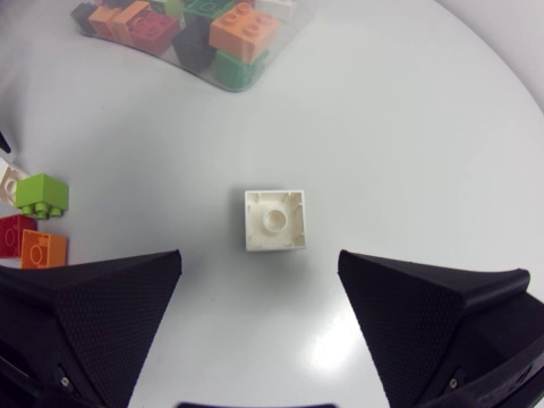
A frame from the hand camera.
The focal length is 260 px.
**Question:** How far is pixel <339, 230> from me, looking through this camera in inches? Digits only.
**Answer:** 6.2

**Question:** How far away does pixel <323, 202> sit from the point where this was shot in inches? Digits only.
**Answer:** 6.3

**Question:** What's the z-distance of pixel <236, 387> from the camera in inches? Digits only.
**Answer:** 5.1

